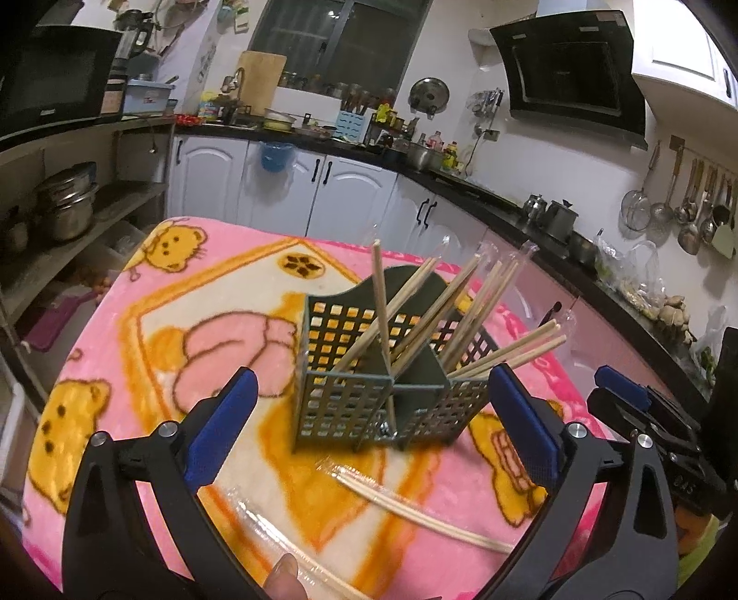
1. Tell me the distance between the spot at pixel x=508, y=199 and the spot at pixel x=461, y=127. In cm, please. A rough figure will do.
82 cm.
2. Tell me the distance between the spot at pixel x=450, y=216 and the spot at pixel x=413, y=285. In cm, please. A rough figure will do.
88 cm.
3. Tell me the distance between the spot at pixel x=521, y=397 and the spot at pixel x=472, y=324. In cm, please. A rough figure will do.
19 cm.
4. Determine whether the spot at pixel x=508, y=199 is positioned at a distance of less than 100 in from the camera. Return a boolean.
True
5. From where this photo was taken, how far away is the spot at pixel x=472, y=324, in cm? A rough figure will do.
27 cm.
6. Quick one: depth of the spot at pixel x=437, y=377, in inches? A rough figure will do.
9 in.
